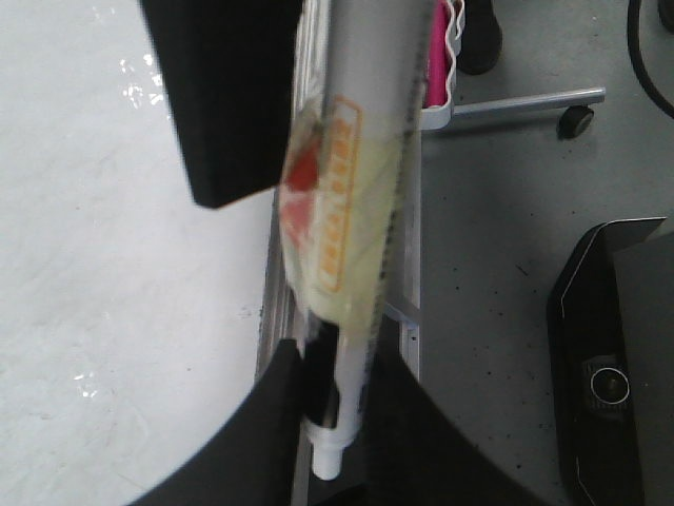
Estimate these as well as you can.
what is distance of the castor wheel at (574, 120) to the camera
I need it in inches. Just the number.
=> 41
How far off is the white marker at (353, 190) from whoever took this picture in inches? Just the number.
=> 3
Can you tell me which is farther away, the black box at (616, 349) or the pink-and-white rack at (442, 54)?
=> black box
In this image, is the castor wheel at (574, 120) narrower than 3 inches? Answer yes or no.
=> yes
